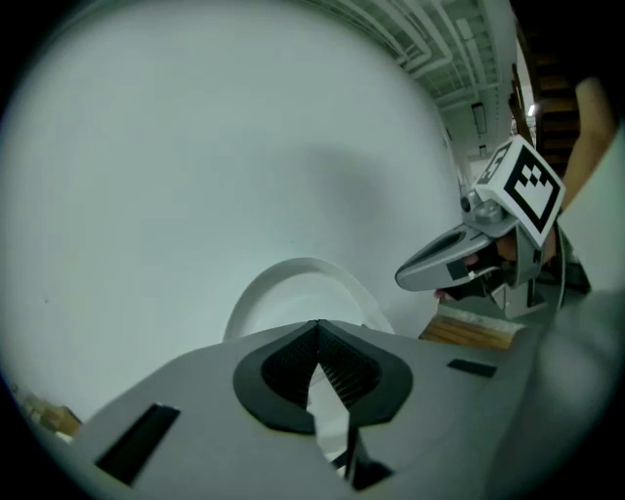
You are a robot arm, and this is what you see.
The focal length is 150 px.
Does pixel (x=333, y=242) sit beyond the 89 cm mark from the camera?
No.

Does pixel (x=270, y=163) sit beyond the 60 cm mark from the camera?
No.

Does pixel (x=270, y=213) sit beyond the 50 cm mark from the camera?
No.

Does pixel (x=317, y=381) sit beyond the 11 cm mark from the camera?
Yes.

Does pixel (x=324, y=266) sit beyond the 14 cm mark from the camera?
Yes.

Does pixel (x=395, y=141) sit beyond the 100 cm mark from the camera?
No.

